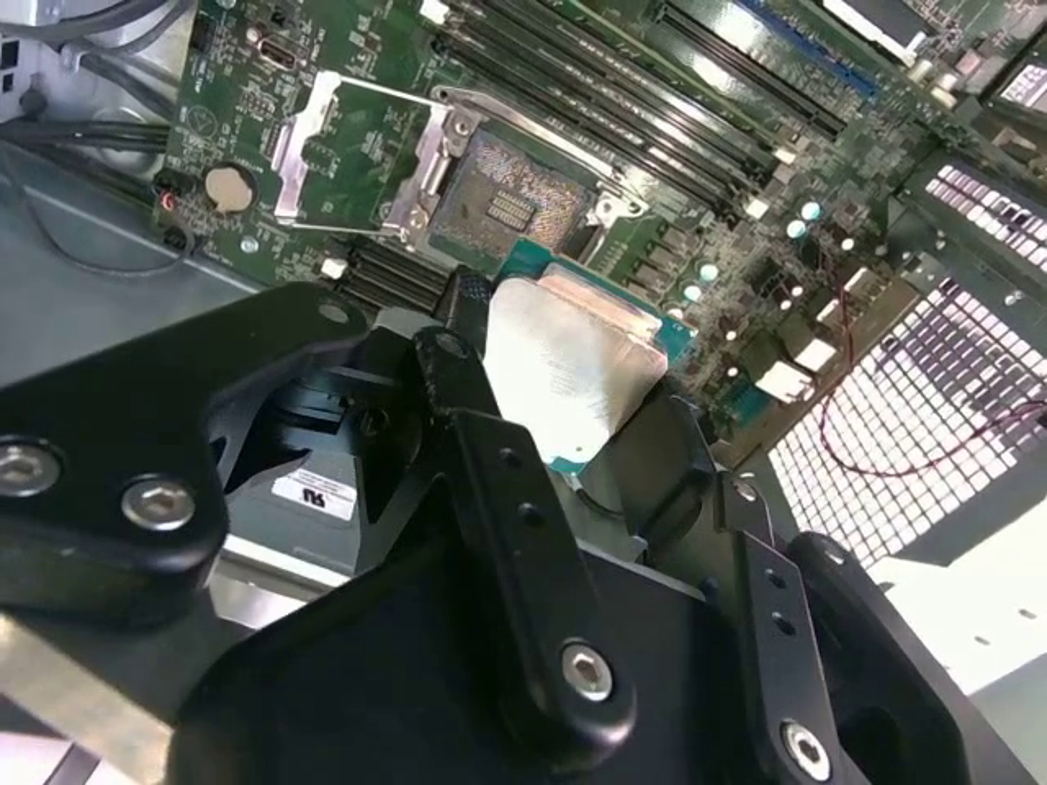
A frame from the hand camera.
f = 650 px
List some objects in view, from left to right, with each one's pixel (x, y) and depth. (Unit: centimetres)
- black cable: [131, 190]; 30.3 cm
- black cable: [157, 103]; 27.8 cm
- black memory slot: [491, 64]; 25.4 cm
- metal CPU socket: [498, 195]; 28.1 cm
- black memory slot: [560, 69]; 25.4 cm
- black memory slot: [647, 89]; 25.7 cm
- black memory slot: [704, 40]; 24.4 cm
- green computer motherboard: [733, 167]; 27.4 cm
- thin red wire: [1023, 409]; 21.1 cm

